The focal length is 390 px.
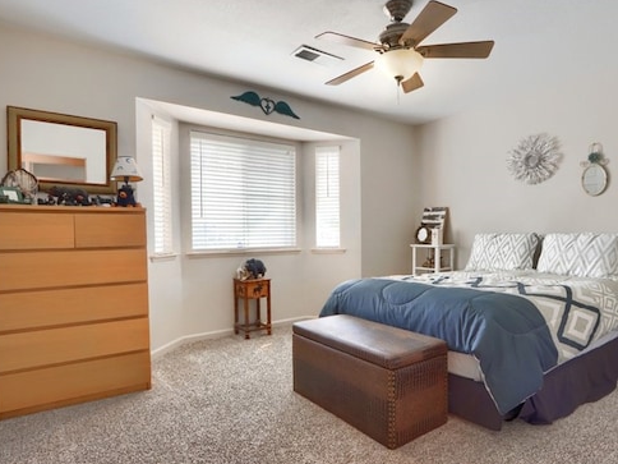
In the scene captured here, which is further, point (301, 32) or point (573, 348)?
point (301, 32)

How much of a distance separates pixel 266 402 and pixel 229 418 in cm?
29

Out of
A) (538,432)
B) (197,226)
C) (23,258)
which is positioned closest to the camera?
(538,432)

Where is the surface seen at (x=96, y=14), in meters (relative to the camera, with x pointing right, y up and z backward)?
(-1.33, 1.36, -2.60)

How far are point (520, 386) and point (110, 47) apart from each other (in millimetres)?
3516

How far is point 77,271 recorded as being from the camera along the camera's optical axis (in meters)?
2.56

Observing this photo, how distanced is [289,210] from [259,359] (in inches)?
75.3

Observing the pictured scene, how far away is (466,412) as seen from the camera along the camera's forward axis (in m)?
2.10

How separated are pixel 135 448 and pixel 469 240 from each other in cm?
382

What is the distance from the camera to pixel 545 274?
324 cm

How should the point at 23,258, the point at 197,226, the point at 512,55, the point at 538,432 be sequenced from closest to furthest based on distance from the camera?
the point at 538,432 → the point at 23,258 → the point at 512,55 → the point at 197,226

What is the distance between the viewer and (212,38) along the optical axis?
2.87 m

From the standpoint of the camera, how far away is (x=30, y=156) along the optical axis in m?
2.85

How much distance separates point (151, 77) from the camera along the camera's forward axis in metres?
3.32

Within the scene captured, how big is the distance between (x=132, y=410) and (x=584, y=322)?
113 inches

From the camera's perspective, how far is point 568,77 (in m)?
3.46

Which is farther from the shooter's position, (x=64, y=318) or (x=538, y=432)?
(x=64, y=318)

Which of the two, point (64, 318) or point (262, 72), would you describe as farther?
point (262, 72)

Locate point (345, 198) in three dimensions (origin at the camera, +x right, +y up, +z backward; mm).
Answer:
(451, 397, -4746)

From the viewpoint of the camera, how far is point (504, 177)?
162 inches

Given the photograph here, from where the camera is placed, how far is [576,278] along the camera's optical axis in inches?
118

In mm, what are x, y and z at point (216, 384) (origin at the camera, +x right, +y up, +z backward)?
(-663, -1102, -2854)

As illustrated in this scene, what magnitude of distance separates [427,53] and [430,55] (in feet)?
0.12
